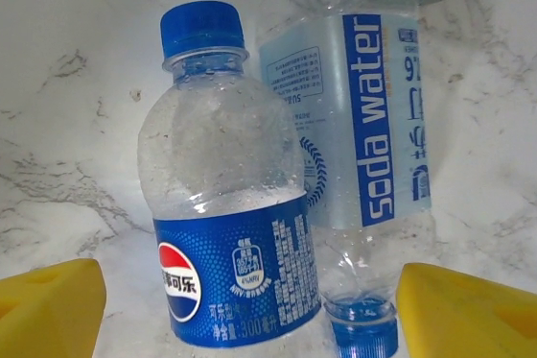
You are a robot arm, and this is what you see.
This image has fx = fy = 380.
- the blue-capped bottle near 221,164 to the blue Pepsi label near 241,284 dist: 1.5 inches.
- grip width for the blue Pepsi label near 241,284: 2.0 inches.
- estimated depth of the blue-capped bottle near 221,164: 4.8 inches.
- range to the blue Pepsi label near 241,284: 4.5 inches.
